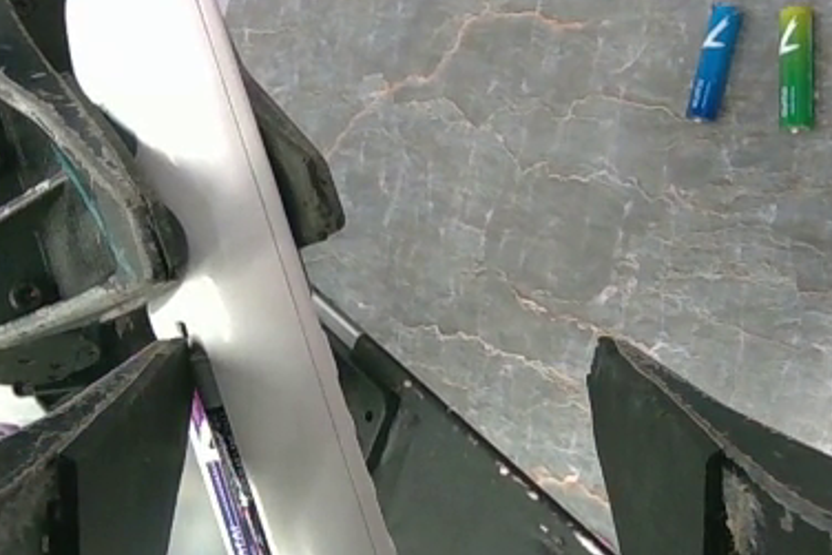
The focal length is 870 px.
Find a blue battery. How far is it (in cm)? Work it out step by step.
Pixel: (724, 27)
Edge pixels: (700, 121), (729, 5)
Size in pixels = √((729 - 700)² + (121 - 5)²) = 120 px
Physical size ≈ 4.3 cm
Depth = focal length · physical size / size in pixels = 870 · 4.3 / 120 = 31.2 cm
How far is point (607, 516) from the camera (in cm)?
33.2
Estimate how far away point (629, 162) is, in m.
0.35
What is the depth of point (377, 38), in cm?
49.3
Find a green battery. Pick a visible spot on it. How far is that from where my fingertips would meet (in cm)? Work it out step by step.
Where the fingertips would meet: at (390, 361), depth ≈ 14.9 cm
Green battery: at (797, 21), depth ≈ 29.0 cm
Ahead = object depth - fingertip depth = 29.0 - 14.9 = 14.1 cm
Right of the fingertips ≈ 13.5 cm
Down from the fingertips ≈ -9.7 cm
Distance = √(ahead² + right² + down²) = √(14.1² + 13.5² + (-9.7)²) = 21.8 cm
